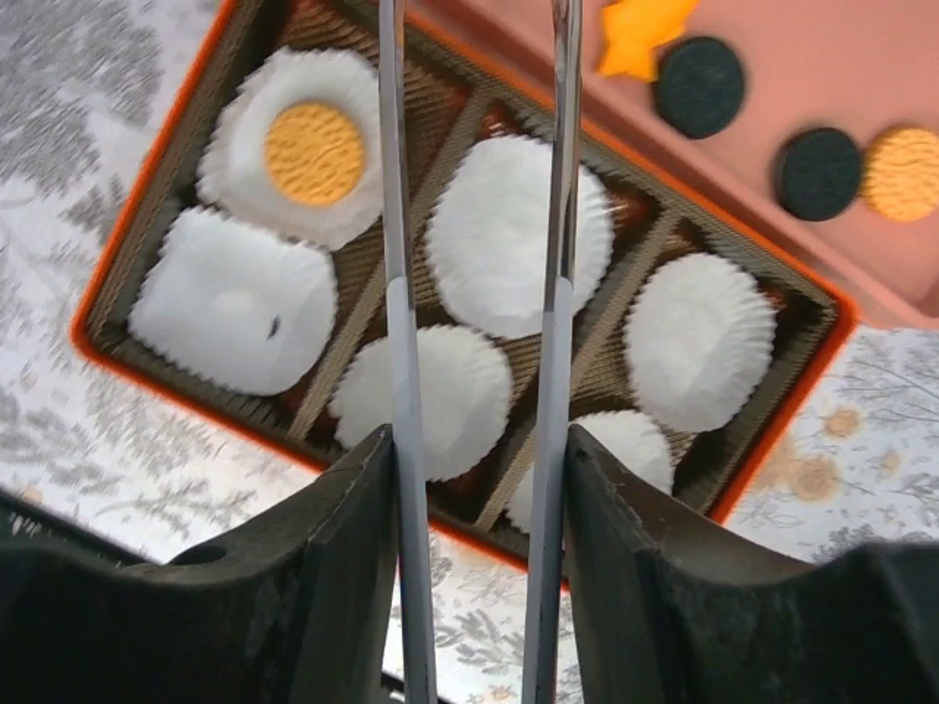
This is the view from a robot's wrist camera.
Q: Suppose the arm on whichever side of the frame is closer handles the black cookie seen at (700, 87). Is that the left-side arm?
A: no
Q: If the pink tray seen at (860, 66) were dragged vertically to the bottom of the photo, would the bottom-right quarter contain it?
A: yes
